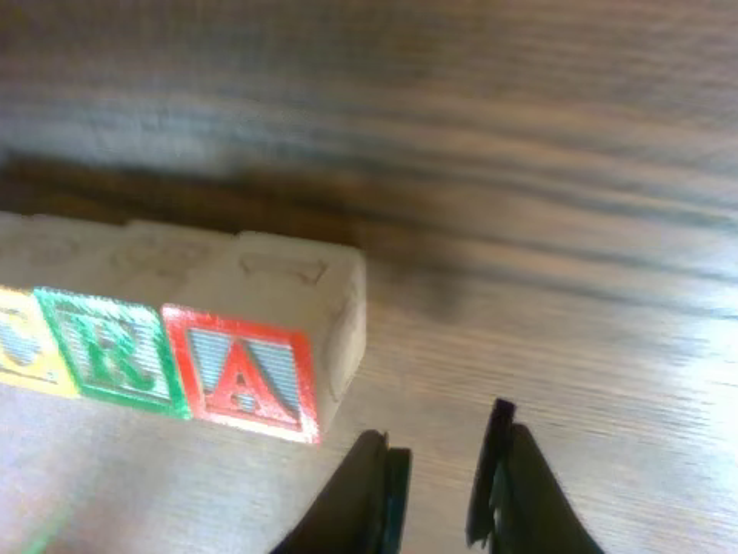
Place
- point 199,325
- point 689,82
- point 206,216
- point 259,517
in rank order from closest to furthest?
point 689,82, point 199,325, point 206,216, point 259,517

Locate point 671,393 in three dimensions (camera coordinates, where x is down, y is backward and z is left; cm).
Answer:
(2.6, -10.7, -6.9)

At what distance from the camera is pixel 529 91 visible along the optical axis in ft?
0.277

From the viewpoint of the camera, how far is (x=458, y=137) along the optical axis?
9.3 centimetres

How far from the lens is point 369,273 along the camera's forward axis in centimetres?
11.5

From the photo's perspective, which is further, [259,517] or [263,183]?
[259,517]

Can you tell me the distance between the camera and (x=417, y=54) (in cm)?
8.7

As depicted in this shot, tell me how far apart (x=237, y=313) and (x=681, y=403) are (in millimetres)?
99

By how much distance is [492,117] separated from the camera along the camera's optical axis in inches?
3.49

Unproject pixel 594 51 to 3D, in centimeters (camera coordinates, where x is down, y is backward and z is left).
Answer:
(-3.7, -7.8, -3.7)

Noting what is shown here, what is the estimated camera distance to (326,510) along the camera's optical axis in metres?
0.062

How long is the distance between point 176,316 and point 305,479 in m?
0.095

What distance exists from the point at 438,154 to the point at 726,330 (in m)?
0.069

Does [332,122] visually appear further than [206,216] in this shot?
No

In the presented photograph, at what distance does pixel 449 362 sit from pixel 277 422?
0.143 feet

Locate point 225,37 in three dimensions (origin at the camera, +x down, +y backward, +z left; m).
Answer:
(-0.046, -0.097, 0.027)

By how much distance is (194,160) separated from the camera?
0.373 ft

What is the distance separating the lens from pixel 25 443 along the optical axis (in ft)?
0.704

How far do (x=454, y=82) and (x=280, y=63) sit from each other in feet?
0.110

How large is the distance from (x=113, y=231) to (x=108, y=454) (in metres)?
0.117

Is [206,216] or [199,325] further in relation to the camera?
[206,216]

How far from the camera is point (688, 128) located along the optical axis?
0.261ft

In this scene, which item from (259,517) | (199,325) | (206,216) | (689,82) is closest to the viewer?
(689,82)
